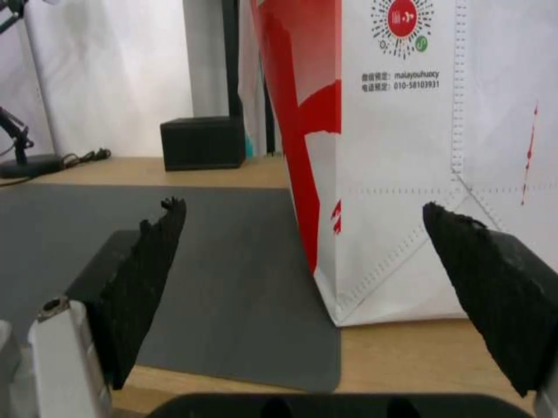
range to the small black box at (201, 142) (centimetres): 72.7
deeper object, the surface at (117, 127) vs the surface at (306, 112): surface at (117, 127)
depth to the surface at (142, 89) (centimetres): 87.9
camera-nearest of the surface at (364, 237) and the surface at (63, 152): surface at (364, 237)
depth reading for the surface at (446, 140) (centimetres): 21.6
